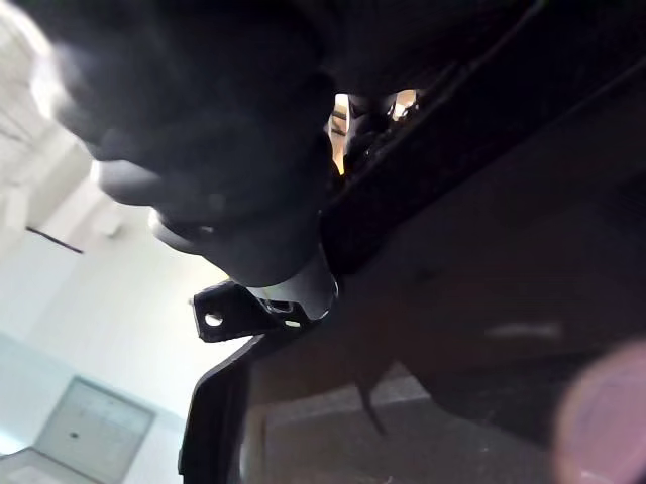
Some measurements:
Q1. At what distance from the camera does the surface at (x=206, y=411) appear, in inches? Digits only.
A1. 8.5

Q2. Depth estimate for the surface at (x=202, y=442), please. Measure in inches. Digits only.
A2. 8.8

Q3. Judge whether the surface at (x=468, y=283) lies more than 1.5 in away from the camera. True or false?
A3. true

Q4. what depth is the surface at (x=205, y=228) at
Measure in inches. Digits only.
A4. 2.4

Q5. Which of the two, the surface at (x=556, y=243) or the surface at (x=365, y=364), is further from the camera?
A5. surface at (x=365, y=364)

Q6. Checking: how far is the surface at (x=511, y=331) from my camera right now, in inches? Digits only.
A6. 3.4

